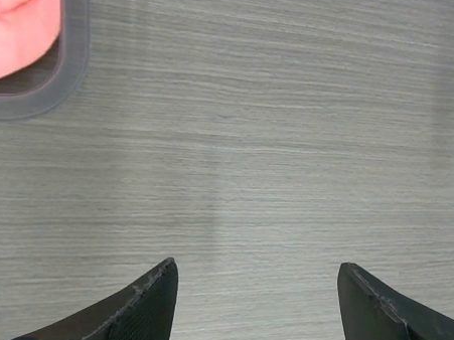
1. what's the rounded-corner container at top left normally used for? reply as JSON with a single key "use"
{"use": "holding or storing items"}
2. Should you shift left or right to be lined up with the bin at x=70, y=72?
left
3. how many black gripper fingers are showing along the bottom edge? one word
Two
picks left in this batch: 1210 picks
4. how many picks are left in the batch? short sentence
There are 1210 picks left in the batch.
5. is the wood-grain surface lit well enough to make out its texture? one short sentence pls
Yes, the lighting is bright enough that the grain is clearly visible.
